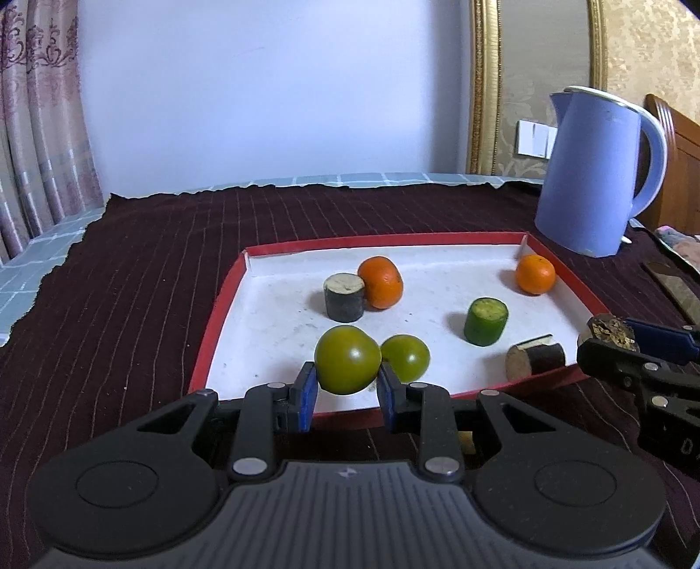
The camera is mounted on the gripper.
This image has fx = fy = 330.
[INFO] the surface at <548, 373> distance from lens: 17.4 cm.
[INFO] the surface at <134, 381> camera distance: 21.2 cm.
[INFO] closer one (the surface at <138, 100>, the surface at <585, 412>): The surface at <585, 412>.
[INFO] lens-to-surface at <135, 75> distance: 67.8 cm.
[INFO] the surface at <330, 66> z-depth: 70.1 cm.
